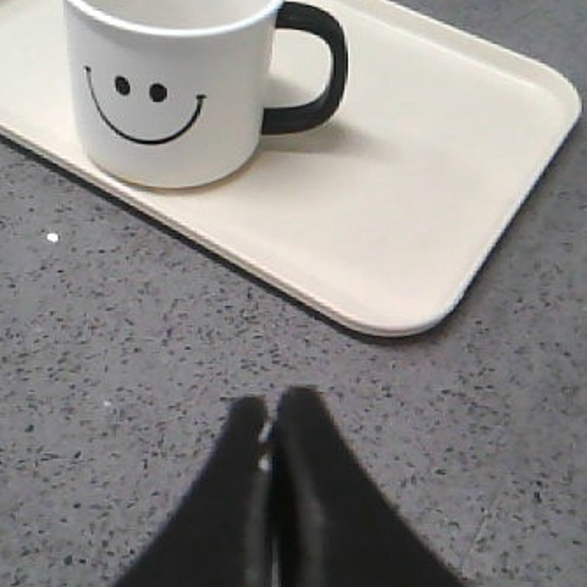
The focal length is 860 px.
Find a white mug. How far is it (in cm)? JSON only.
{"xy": [174, 0], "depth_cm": 40.6}
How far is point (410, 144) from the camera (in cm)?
42.9
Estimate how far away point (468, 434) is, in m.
0.32
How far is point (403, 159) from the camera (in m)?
0.42
